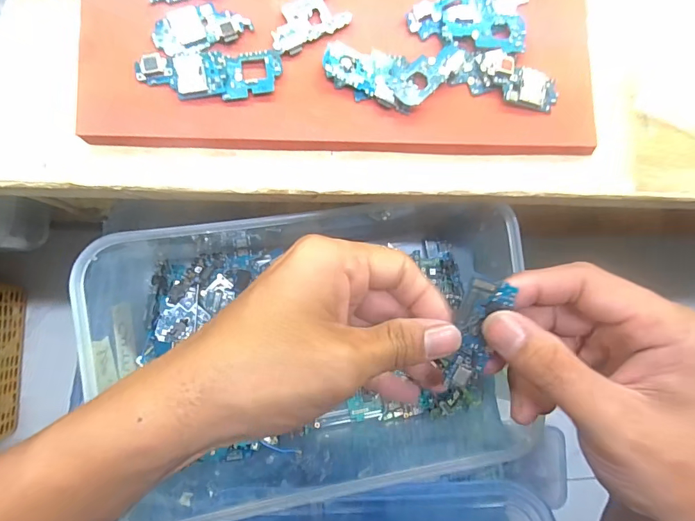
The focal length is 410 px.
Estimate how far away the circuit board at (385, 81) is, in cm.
19.5
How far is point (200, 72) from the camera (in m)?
0.183
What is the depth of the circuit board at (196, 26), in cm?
18.7
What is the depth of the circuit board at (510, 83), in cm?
20.1
